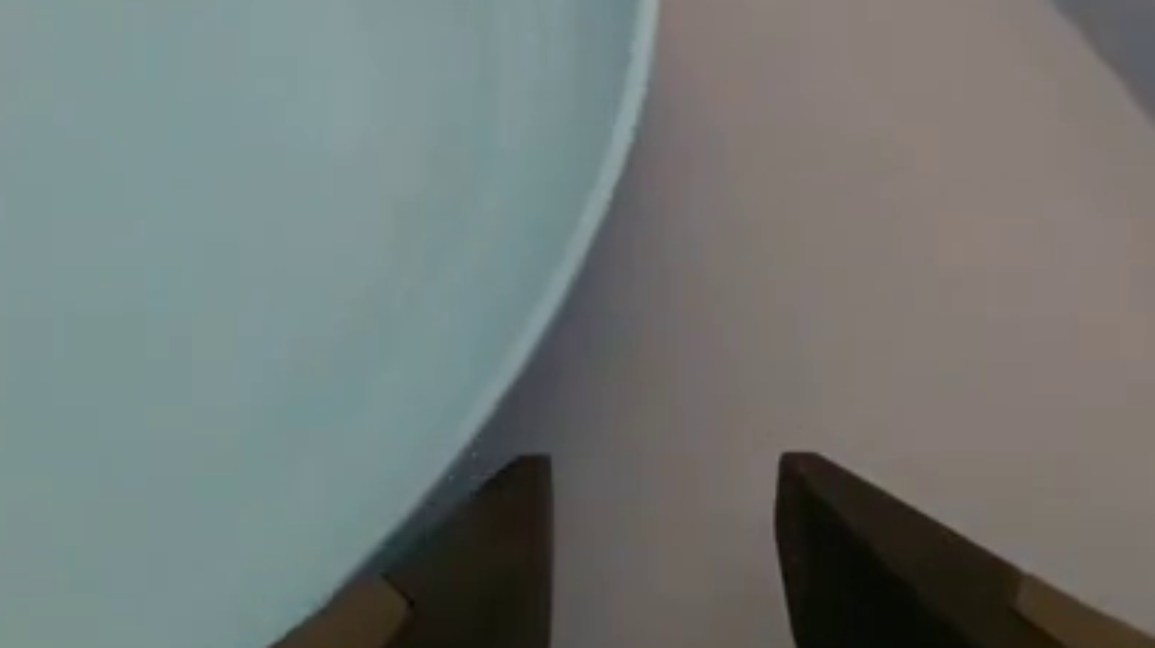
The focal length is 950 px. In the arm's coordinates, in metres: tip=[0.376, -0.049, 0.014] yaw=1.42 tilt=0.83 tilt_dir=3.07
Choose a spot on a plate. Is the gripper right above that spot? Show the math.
Plate: at (68, 179)
Spot straight below the gripper: (662, 532)
Error right in the image ≈ -0.096 m
Error up in the image ≈ 0.058 m
Image right, in the arm's axes = (cos(yaw), sin(yaw)) = (cos(1.42), sin(1.42)) = (0.150, 0.989)
Image up, in the arm's axes = (-sin(yaw), cos(yaw)) = (-0.989, 0.150)
Move = error right × image right + error up × image up = -0.096 × (0.150, 0.989) + 0.058 × (-0.989, 0.150) = (-0.072, -0.086) m
Target = tip + move = (0.376, -0.049) + (-0.072, -0.086) = (0.304, -0.135) m
Distance to move = √((-0.072)² + (-0.086)²) = 0.112 m
Lined up (within 0.02 m)? 0.112 ≥ 0.02, so no
